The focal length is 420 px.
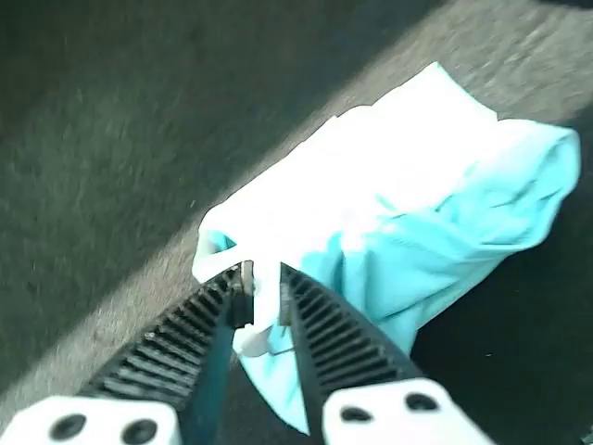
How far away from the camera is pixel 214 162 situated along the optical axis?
0.200 metres

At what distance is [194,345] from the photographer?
0.308 feet

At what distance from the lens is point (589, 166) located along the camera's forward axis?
0.637 ft

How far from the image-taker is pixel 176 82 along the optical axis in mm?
193

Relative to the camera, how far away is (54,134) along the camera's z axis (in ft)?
0.659

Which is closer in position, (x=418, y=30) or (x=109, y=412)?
(x=109, y=412)

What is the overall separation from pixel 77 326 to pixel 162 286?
0.167 ft

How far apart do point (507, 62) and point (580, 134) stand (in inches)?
1.87

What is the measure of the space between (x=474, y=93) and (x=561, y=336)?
129mm

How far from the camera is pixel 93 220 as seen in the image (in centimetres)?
20.9

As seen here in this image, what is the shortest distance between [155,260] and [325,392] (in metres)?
0.150

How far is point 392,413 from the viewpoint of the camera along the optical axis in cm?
7.4

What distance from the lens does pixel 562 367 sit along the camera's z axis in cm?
21.5

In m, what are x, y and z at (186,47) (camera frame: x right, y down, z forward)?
(-0.045, -0.076, 0.190)

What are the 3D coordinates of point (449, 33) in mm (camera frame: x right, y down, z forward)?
(72, -80, 186)

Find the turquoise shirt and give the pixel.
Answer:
[435,232]

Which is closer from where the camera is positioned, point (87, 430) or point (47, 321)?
point (87, 430)
